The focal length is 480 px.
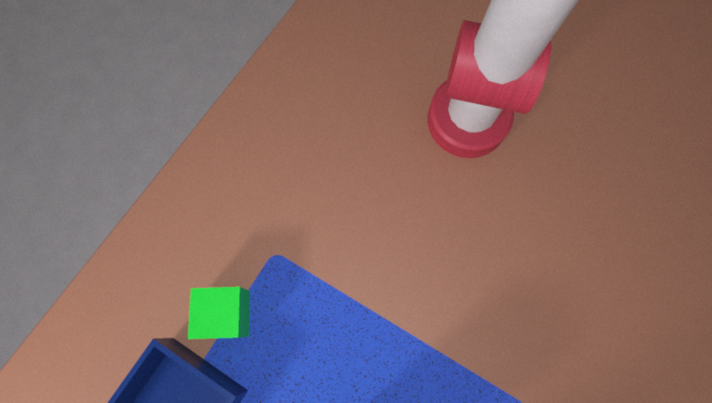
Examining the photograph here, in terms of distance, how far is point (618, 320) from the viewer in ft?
1.804

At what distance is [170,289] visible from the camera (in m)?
0.560

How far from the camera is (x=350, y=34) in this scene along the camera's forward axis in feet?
2.124

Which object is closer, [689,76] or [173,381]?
[173,381]

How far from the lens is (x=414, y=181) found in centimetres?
59.4

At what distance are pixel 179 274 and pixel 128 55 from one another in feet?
4.294

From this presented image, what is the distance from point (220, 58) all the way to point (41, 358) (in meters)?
1.250

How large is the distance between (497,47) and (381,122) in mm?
225

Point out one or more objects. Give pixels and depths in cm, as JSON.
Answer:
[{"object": "block", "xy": [219, 312], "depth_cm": 50.3}]

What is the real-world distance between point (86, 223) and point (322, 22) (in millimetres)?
1155

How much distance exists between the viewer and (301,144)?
1.990ft

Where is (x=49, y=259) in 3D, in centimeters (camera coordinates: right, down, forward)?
(-90.6, 17.0, 143.2)

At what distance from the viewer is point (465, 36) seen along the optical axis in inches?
17.88

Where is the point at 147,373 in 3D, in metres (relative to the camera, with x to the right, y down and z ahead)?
(-0.222, 0.183, 0.515)

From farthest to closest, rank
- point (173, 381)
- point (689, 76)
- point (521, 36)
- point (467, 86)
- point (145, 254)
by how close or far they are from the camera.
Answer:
point (689, 76)
point (145, 254)
point (173, 381)
point (467, 86)
point (521, 36)

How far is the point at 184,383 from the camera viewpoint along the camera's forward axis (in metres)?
0.531

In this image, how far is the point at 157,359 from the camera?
1.708 ft

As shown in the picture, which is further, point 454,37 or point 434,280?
point 454,37
